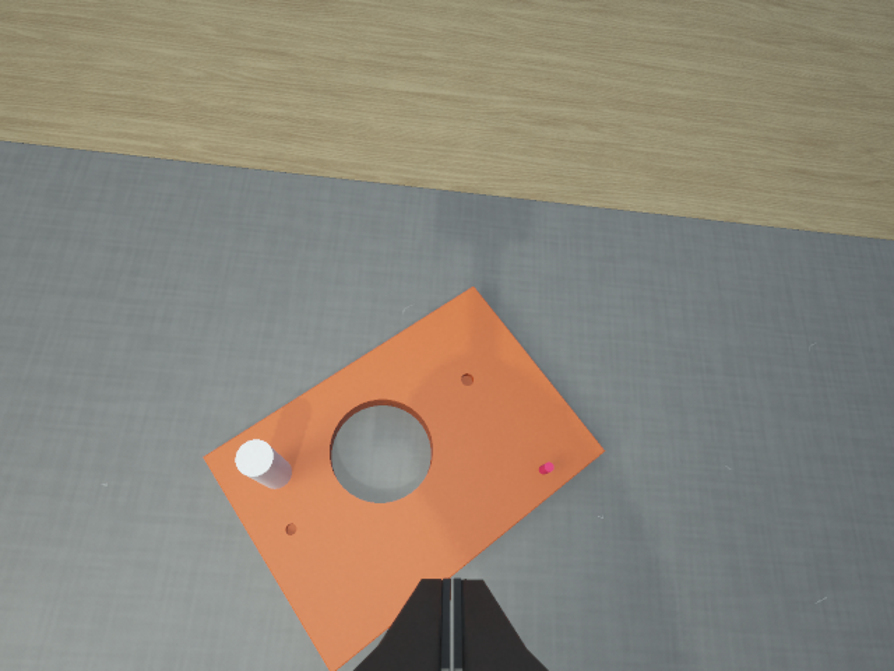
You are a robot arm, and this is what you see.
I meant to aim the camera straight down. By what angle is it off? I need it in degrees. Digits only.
22
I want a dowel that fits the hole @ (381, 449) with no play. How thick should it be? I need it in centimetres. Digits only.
5
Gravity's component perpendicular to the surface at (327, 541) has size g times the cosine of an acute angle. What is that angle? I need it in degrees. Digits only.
0
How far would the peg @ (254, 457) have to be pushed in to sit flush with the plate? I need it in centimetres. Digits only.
5
